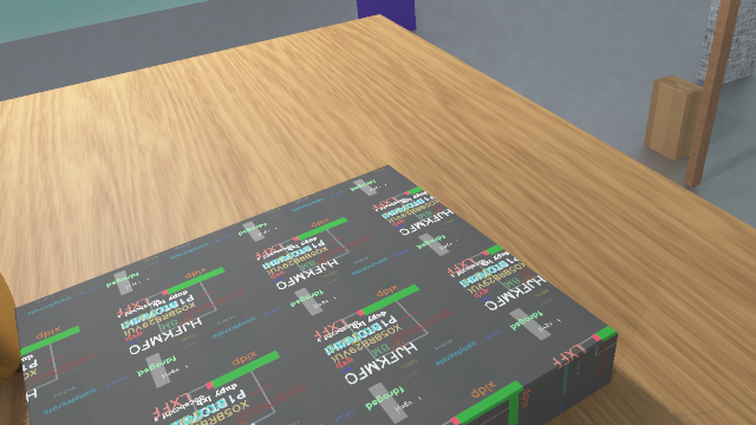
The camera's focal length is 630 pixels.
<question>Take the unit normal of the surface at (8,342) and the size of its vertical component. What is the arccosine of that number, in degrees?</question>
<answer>90</answer>
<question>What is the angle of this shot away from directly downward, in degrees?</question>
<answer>56</answer>
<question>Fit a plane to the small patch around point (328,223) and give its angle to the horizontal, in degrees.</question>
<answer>0</answer>
